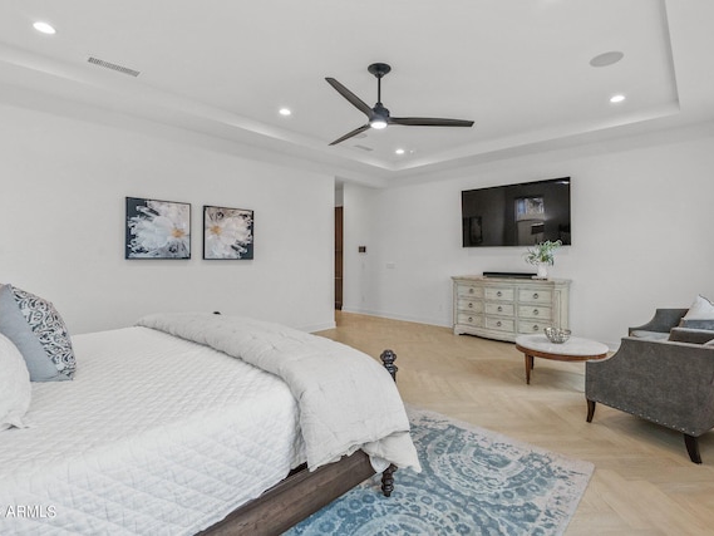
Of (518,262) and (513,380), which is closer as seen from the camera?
(513,380)

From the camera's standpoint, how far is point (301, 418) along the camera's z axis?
1.44 metres

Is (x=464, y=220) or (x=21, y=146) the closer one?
(x=21, y=146)

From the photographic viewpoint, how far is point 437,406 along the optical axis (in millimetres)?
2959

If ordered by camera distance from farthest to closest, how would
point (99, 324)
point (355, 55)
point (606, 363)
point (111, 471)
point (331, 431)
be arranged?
point (99, 324), point (355, 55), point (606, 363), point (331, 431), point (111, 471)

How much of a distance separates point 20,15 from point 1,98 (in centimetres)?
116

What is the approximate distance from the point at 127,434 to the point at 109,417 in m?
0.17

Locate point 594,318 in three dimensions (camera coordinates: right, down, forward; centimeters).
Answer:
(309, 65, 482)

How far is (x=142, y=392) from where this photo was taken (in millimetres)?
1474

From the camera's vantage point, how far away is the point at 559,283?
15.5ft

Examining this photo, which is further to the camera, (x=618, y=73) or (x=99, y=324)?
(x=99, y=324)

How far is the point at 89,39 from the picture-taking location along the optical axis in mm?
2905

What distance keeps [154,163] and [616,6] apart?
4.43 metres

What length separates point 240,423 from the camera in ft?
4.37

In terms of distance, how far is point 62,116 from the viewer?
3.72 metres

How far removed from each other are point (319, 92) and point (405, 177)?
11.0ft

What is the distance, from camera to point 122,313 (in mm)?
4121

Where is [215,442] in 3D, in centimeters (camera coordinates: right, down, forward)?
(-47, 57, 126)

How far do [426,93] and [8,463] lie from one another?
3.88 m

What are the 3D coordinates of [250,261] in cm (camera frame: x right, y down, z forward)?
(-145, -9, 518)

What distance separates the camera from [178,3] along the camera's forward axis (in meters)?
2.51

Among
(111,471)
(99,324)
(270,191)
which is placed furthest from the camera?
(270,191)

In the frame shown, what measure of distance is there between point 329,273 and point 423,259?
1.73m
